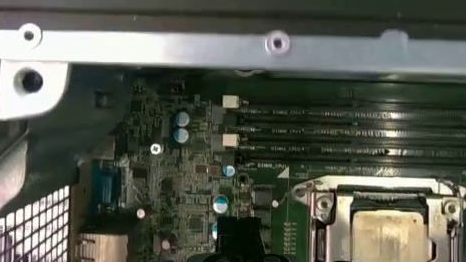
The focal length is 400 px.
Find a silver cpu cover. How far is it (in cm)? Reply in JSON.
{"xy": [398, 227], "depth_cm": 21.2}
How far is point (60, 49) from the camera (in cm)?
8.1
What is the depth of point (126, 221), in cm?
21.3
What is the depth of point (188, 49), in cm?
7.9
